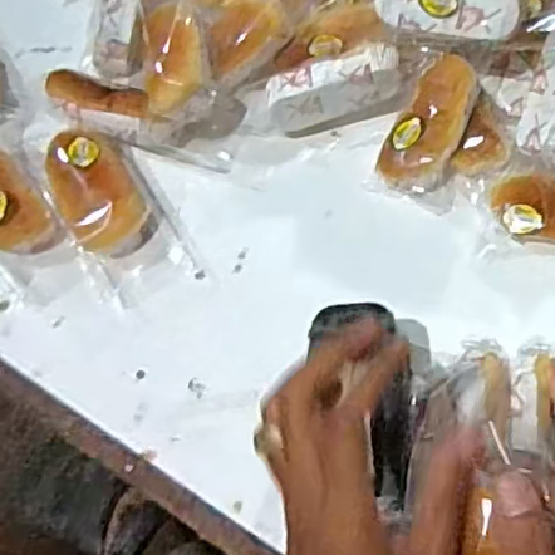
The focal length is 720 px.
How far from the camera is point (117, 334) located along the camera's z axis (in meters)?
0.710

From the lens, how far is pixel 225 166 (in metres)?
0.761

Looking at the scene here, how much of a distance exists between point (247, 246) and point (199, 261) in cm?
4.8

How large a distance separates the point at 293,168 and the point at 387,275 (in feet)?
0.511

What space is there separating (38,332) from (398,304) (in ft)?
1.077

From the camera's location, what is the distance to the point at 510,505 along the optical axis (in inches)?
12.62

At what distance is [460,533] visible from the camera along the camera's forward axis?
0.336 metres

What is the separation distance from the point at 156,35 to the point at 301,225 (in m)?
0.244

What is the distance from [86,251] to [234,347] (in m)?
0.172

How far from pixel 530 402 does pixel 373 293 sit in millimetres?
186

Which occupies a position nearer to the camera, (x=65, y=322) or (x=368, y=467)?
(x=368, y=467)

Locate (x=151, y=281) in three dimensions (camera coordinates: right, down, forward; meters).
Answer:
(-0.115, 0.001, 0.725)

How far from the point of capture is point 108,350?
2.310ft

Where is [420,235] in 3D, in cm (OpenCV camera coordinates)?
(13.9, -4.0, 69.2)

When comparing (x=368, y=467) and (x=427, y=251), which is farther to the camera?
(x=427, y=251)

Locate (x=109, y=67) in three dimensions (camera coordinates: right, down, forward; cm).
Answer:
(-16.7, -21.4, 74.6)

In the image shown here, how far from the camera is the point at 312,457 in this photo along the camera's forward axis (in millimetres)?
332

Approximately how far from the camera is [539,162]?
2.096 ft

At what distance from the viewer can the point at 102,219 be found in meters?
0.726

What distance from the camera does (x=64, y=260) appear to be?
29.21 inches
